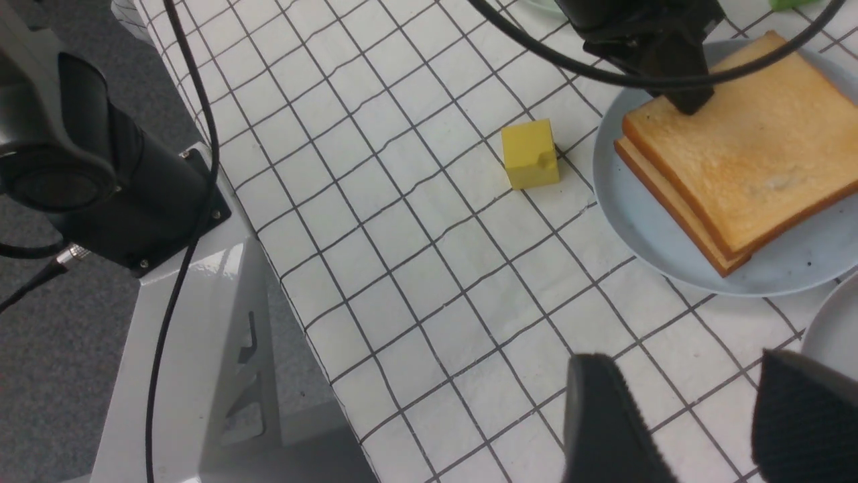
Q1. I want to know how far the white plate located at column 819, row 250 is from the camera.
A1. 38.5 cm

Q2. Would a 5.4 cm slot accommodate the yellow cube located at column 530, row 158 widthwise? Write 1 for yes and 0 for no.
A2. 1

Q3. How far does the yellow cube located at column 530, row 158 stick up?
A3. 3.4 cm

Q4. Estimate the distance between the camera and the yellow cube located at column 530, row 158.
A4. 42.5 cm

